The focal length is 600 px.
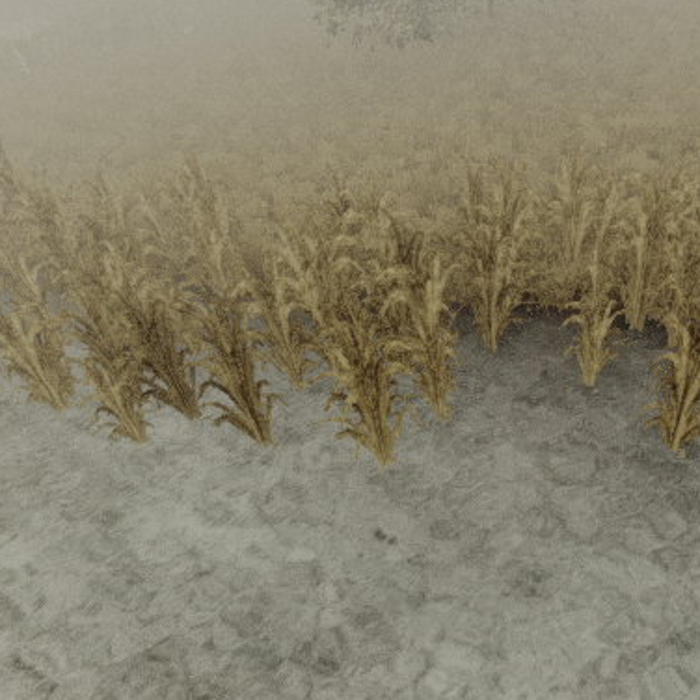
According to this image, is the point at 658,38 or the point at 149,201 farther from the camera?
the point at 658,38

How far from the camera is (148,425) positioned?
7.10 m

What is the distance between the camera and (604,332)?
20.9 feet

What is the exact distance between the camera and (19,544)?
21.3 ft

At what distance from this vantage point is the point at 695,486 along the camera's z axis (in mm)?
5293

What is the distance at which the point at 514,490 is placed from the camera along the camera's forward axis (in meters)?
5.72

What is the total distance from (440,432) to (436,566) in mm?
1798

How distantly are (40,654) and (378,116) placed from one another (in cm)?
1373

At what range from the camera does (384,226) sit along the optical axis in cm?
850

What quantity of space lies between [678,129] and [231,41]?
21.9 m

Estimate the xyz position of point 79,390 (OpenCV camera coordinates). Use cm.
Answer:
(-358, 63, 869)

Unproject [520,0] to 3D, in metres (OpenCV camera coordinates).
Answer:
(7.92, -15.46, 28.53)

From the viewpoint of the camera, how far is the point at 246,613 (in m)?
5.21

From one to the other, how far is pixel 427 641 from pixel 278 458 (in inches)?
112

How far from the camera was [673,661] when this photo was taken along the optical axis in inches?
158

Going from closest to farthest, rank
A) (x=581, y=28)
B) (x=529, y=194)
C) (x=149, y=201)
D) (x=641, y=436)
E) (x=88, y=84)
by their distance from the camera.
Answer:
1. (x=641, y=436)
2. (x=529, y=194)
3. (x=149, y=201)
4. (x=581, y=28)
5. (x=88, y=84)

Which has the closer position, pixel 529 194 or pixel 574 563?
pixel 574 563

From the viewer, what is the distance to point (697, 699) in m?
3.76

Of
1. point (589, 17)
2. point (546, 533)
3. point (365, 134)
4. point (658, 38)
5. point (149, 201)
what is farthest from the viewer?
point (589, 17)

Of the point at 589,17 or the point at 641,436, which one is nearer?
the point at 641,436
